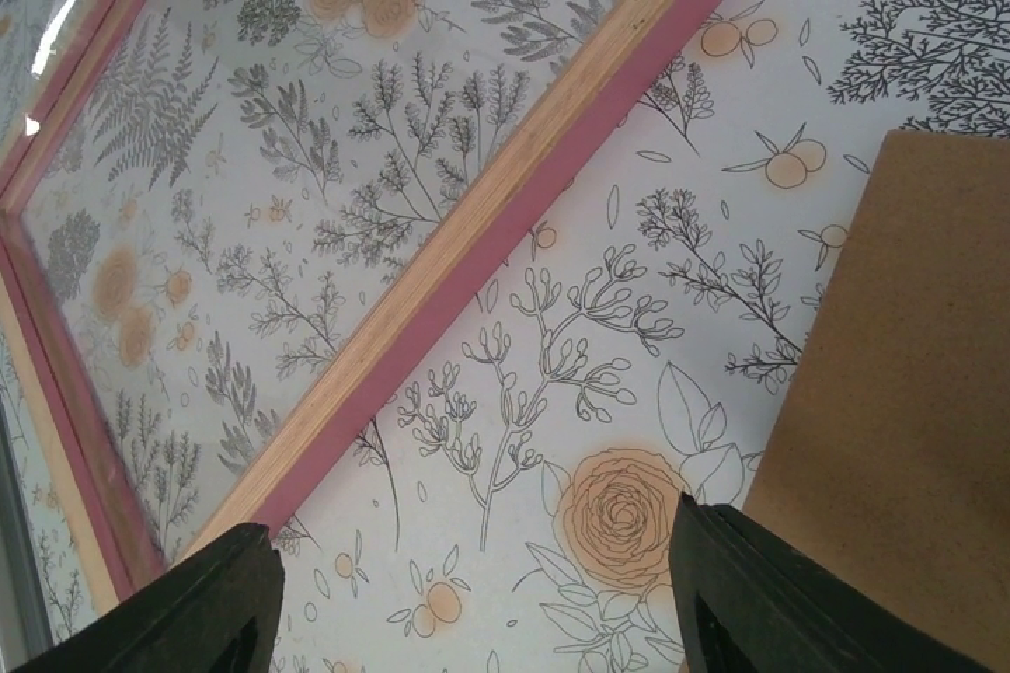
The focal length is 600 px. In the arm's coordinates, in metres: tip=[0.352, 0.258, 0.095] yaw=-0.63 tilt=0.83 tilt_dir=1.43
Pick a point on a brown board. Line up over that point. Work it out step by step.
Brown board: pixel (904, 484)
Spot straight below the gripper: (619, 534)
Gap right in the image ≈ 0.068 m
Gap up in the image ≈ 0.012 m
Image right, in the arm's axes = (cos(yaw), sin(yaw)) = (cos(-0.63), sin(-0.63)) = (0.808, -0.589)
Image up, in the arm's axes = (-sin(yaw), cos(yaw)) = (0.589, 0.808)
Move = gap right * image right + gap up * image up = 0.068 * (0.808, -0.589) + 0.012 * (0.589, 0.808) = (0.062, -0.030) m
Goal = tip + move = (0.352, 0.258) + (0.062, -0.030) = (0.414, 0.228) m
Distance to move = sqrt(0.062^2 + (-0.030)^2) = 0.069 m
Lined up to begin with (within 0.02 m)? 0.069 >= 0.02, so no
